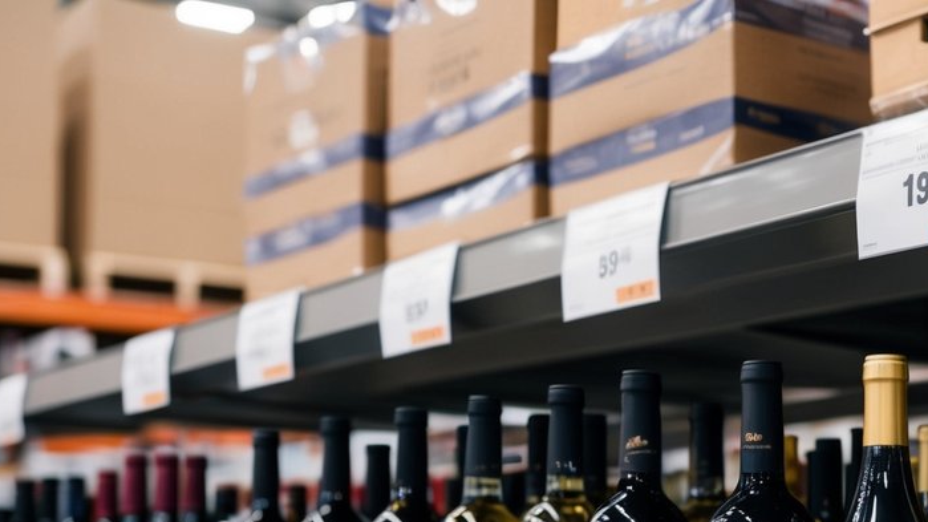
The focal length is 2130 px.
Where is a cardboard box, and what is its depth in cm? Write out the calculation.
Position in the image: (470, 210)
Edges: (386, 238), (544, 185)
Size in pixels = sqrt((544 - 386)**2 + (238 - 185)**2) = 167 px
Real size ~ 14.8 cm
Distance = focal length * real size / size in pixels = 2130 * 14.8 / 167 = 188.8 cm
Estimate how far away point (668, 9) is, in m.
1.69
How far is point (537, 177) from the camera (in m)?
1.83
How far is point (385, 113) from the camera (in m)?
2.05
